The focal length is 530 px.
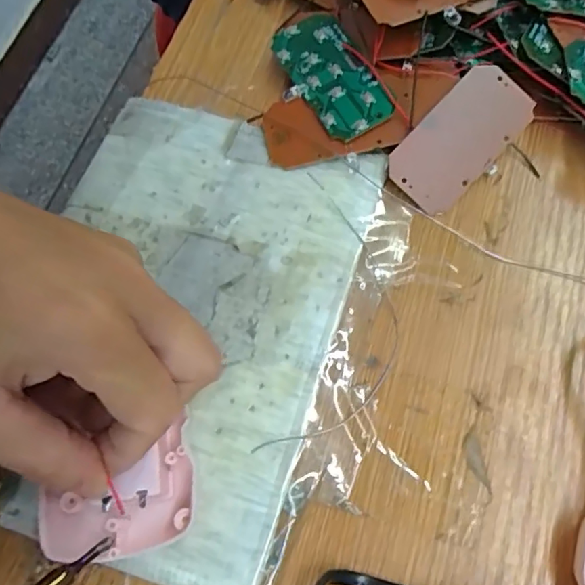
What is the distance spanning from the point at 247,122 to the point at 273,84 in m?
0.031

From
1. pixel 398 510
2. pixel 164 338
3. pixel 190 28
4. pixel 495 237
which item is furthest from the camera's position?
pixel 190 28

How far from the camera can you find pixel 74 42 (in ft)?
4.274

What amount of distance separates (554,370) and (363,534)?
0.334 ft

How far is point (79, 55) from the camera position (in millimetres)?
1294

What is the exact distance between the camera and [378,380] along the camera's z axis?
0.220 m

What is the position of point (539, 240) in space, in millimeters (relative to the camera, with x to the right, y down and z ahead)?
(113, -24, 238)

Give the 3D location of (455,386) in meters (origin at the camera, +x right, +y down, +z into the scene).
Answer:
(0.067, 0.039, 0.215)

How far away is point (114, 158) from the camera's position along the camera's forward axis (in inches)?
10.45

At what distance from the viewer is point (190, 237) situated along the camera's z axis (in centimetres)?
24.6

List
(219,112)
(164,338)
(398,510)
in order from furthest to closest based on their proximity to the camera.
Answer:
1. (219,112)
2. (398,510)
3. (164,338)

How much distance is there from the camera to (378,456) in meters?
0.209

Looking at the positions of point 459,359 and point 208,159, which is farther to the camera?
point 208,159

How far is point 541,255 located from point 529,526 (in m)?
0.114

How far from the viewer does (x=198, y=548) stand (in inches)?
7.75

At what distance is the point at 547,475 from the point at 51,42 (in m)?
1.464

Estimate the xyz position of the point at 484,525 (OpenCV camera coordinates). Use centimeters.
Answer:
(7.2, 8.7, 19.7)

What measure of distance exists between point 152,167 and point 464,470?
19.6 centimetres

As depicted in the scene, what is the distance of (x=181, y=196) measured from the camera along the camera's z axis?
255 millimetres

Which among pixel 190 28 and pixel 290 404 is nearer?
pixel 290 404

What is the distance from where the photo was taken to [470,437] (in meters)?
0.208

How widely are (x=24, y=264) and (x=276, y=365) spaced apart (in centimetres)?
10.4

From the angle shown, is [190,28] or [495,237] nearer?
[495,237]
